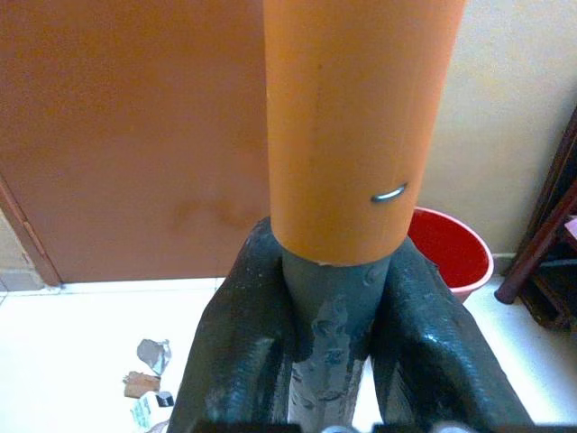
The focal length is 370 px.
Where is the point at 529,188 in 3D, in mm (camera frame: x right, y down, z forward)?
(617, -73, 951)

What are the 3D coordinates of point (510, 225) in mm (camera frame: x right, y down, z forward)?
(619, 25, 1038)

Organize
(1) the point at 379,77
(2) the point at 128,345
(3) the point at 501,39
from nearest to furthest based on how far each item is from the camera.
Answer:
(1) the point at 379,77 < (3) the point at 501,39 < (2) the point at 128,345

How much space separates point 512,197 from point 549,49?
375 mm

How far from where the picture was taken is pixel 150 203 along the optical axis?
2.924ft

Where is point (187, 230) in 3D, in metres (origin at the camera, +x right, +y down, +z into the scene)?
(-0.269, 0.037, 0.954)

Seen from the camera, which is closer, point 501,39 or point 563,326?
point 501,39

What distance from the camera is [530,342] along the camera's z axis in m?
0.94

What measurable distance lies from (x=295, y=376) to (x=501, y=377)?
1.67 inches

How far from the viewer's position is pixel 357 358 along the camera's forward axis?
7.8 centimetres

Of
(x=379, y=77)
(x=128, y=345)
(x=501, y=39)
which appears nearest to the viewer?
(x=379, y=77)

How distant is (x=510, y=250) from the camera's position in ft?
3.62

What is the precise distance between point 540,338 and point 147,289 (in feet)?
3.47

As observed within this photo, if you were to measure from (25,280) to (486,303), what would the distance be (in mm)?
1281

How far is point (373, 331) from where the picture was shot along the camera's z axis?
7.4cm

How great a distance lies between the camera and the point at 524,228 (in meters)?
1.04

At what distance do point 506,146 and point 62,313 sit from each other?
3.920 feet

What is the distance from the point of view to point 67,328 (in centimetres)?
93.2

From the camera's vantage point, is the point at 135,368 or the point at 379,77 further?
the point at 135,368

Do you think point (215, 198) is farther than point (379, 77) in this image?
Yes

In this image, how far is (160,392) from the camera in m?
0.81

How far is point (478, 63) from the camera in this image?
743mm

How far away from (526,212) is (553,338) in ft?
1.10
